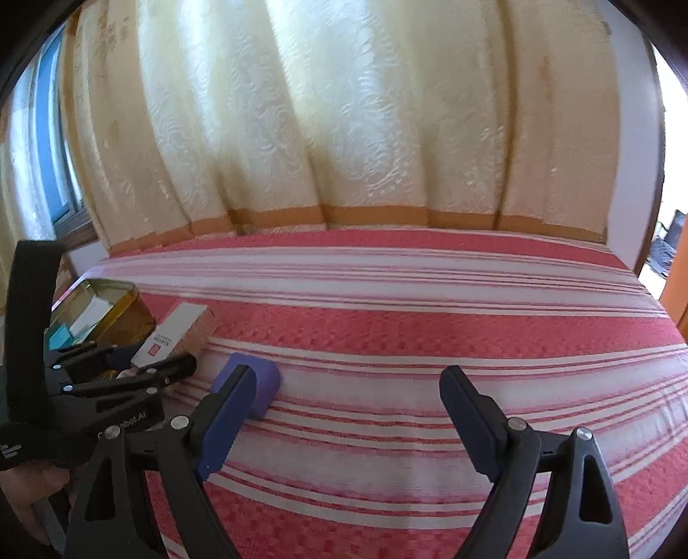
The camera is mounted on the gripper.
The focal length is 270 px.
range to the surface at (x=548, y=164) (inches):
10
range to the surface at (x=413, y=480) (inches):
5
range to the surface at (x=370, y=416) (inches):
6
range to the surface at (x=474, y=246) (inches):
12
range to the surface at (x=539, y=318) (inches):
8
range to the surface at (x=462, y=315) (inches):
9
